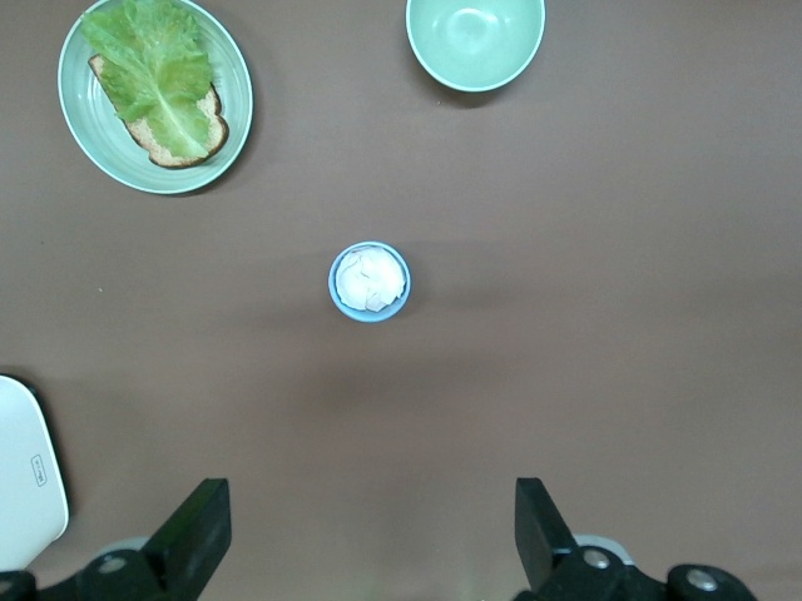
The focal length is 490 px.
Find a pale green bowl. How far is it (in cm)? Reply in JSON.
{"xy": [474, 44], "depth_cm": 50.5}
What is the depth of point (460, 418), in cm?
61.4
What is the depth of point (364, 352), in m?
0.593
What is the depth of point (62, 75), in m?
0.498
